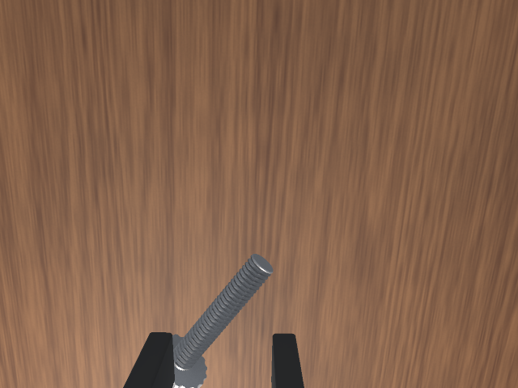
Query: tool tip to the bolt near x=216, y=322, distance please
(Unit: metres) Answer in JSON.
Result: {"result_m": 0.040}
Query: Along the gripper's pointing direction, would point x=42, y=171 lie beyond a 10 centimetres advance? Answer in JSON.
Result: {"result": false}
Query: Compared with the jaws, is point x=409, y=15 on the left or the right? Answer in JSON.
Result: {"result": "right"}
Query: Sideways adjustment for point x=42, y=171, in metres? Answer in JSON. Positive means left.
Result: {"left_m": 0.085}
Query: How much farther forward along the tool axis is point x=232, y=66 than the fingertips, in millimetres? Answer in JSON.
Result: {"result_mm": 58}
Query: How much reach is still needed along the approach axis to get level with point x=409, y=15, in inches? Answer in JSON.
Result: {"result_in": 2.3}
